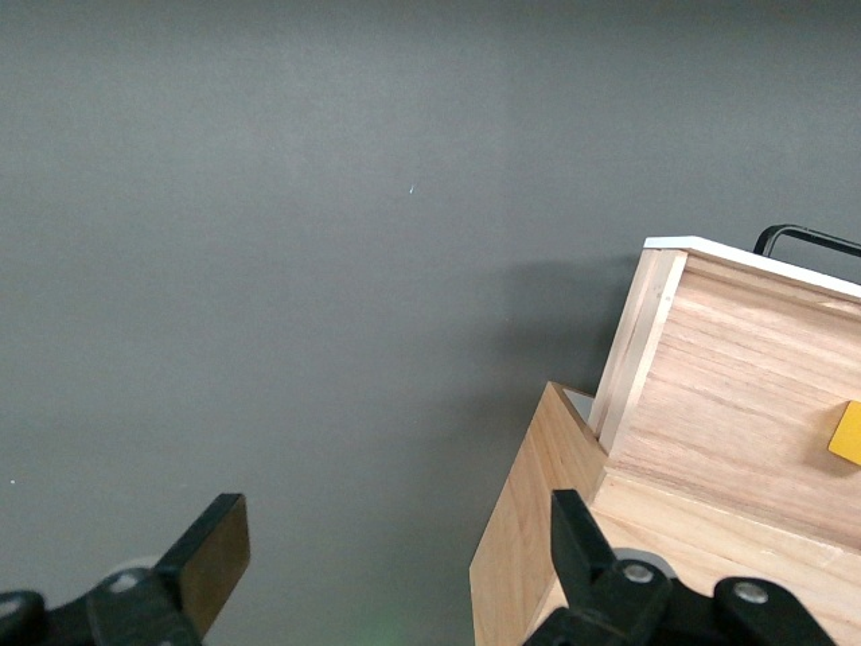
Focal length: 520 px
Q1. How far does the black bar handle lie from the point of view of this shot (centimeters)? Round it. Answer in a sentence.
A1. The camera depth at the black bar handle is 40 cm.

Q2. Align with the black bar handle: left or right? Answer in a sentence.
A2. With respect to the fingers, the black bar handle is located on the right.

